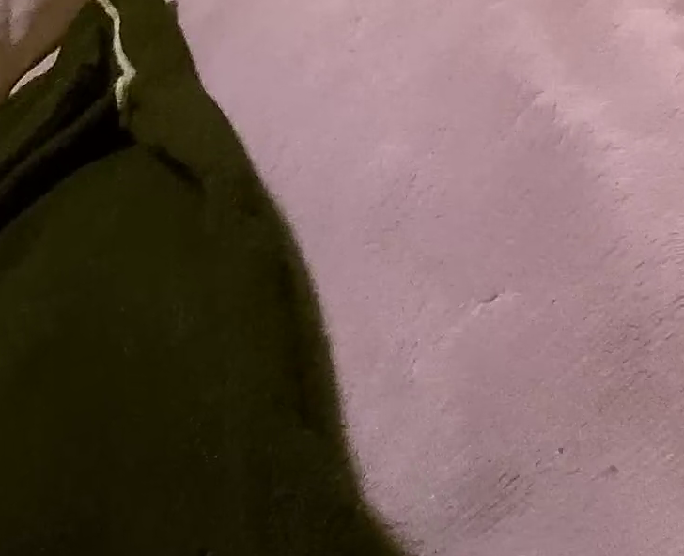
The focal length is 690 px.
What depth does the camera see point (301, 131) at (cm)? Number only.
26.3
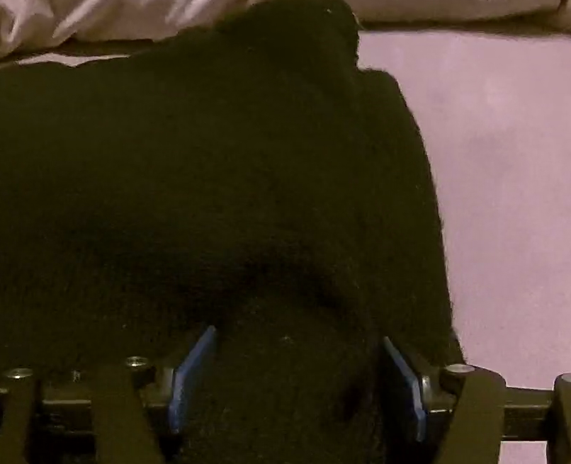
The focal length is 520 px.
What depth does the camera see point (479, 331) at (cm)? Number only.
19.0
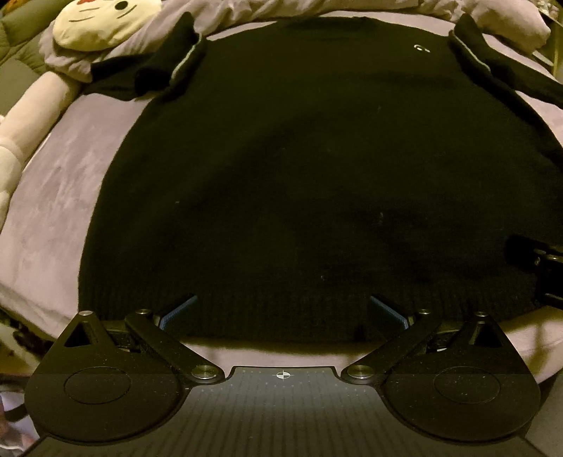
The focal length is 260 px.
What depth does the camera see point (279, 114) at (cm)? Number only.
25.5
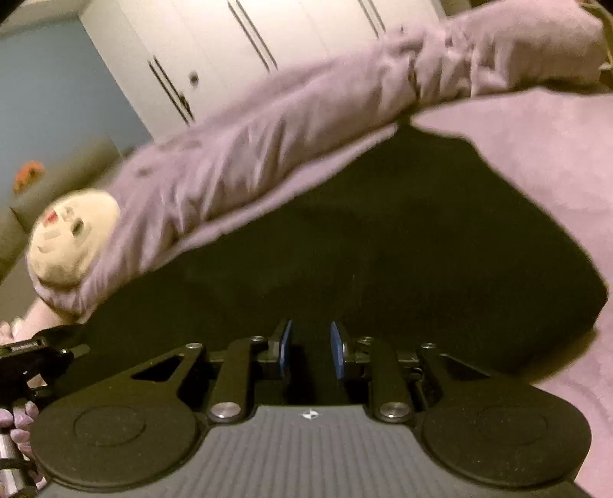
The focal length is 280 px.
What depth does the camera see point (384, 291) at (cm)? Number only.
15.7
